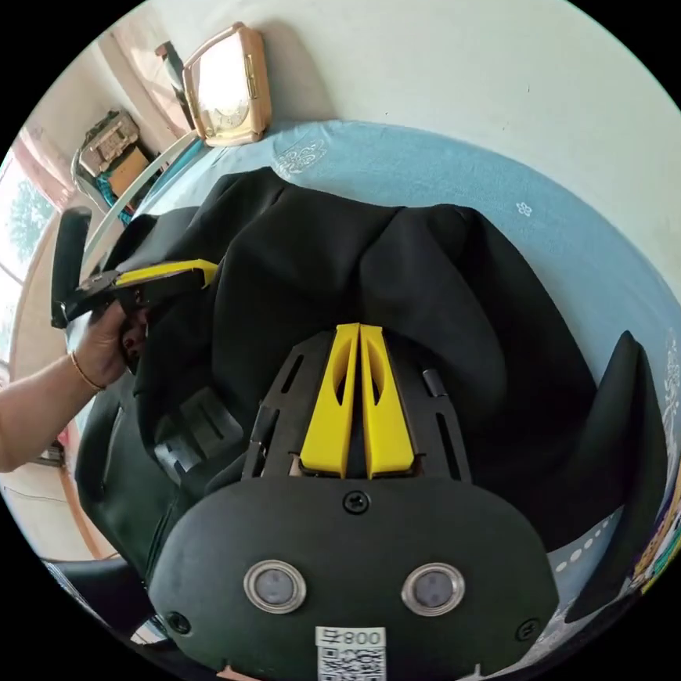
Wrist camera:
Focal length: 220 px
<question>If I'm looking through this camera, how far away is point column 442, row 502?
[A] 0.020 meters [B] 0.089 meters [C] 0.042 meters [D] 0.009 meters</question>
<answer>[C] 0.042 meters</answer>
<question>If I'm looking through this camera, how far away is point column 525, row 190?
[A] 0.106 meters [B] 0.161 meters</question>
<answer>[B] 0.161 meters</answer>
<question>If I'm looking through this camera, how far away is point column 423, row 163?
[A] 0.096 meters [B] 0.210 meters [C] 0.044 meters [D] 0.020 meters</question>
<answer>[B] 0.210 meters</answer>
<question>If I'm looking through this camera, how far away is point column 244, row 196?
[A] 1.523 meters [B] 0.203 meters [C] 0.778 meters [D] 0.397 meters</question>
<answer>[B] 0.203 meters</answer>
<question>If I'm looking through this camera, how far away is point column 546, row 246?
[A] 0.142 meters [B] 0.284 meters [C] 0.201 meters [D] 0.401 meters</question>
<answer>[A] 0.142 meters</answer>
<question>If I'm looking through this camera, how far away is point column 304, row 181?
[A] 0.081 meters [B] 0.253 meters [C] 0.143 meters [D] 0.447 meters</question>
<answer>[B] 0.253 meters</answer>
